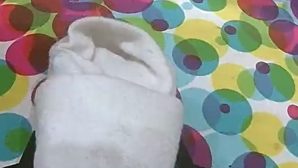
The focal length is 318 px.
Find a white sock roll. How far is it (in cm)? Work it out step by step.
Location: (107, 124)
Endpoints: (36, 134), (180, 138)
Size in the image = √((180 - 36)² + (138 - 134)²) = 144 px
Physical size ≈ 4.2 cm
Distance from the camera = focal length × physical size / size in the image = 318 × 4.2 / 144 = 9.3 cm
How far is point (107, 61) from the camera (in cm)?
11.0
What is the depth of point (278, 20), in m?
0.175
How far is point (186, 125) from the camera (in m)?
0.135
